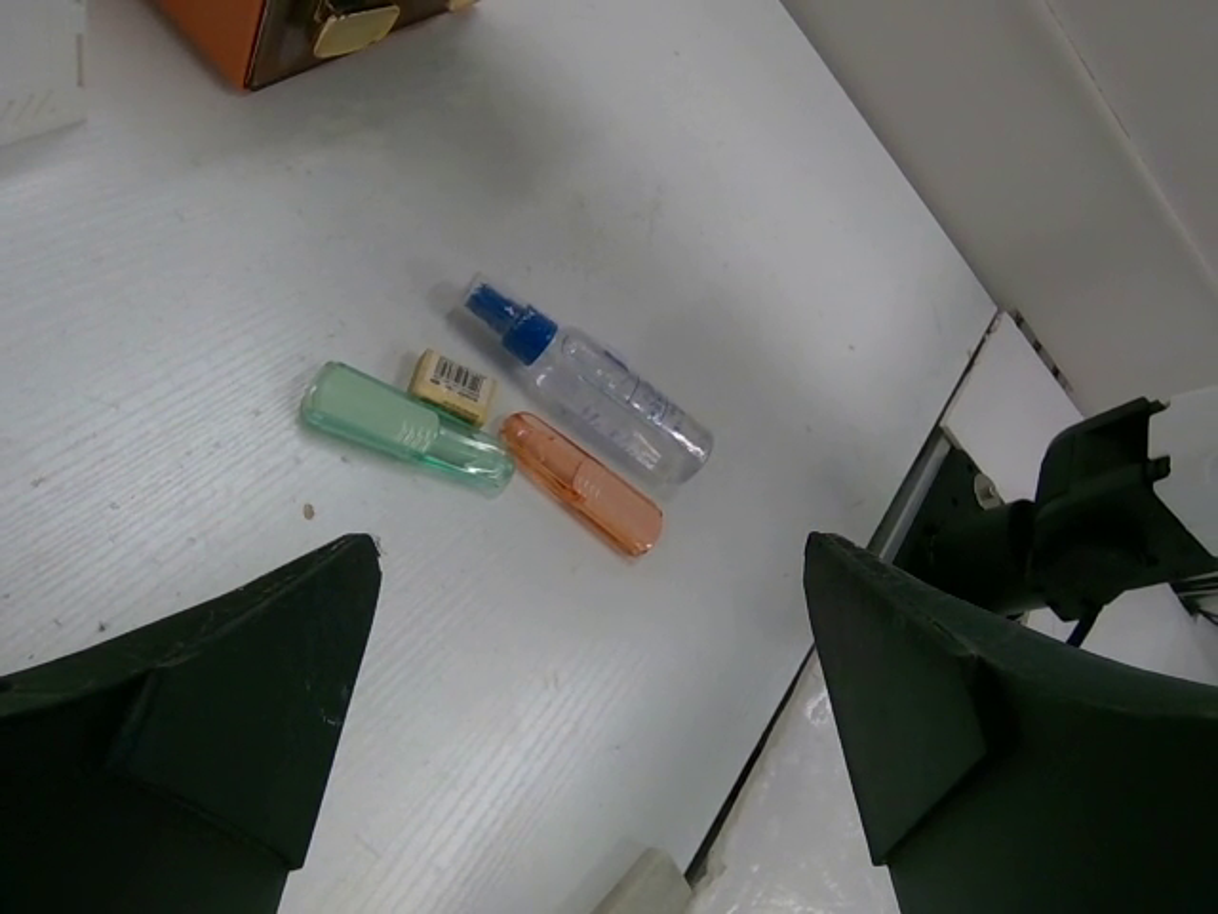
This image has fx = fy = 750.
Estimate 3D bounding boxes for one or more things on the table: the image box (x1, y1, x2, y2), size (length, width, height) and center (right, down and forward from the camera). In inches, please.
- clear spray bottle: [466, 276, 714, 486]; [5.0, 1.1, 1.2]; [-0.5, -1.2, 13.3] in

